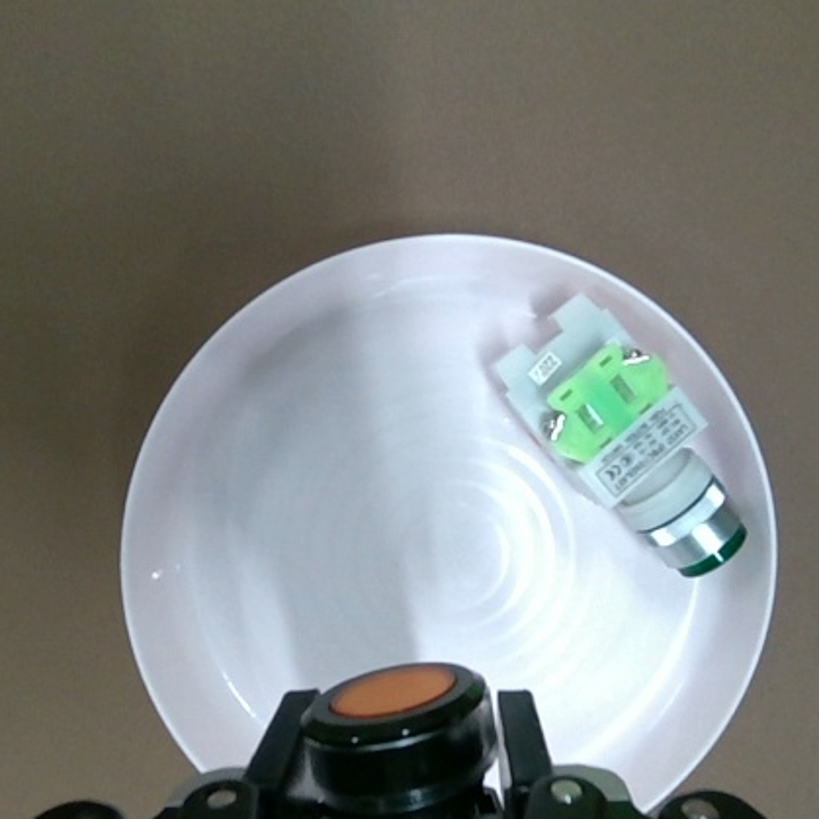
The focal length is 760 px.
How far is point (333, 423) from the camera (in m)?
0.22
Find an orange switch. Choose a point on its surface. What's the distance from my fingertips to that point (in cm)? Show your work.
Where the fingertips would meet: at (408, 730), depth ≈ 16.4 cm
Orange switch: at (397, 694), depth ≈ 13.3 cm
Ahead = object depth - fingertip depth = 13.3 - 16.4 = -3.1 cm
Right of the fingertips ≈ 0.0 cm
Down from the fingertips ≈ -1.7 cm
Total distance = sqrt(ahead^2 + right^2 + down^2) = sqrt((-3.1)^2 + 0.0^2 + (-1.7)^2) = 3.5 cm
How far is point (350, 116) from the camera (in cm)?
21.6
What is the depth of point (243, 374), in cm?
21.2
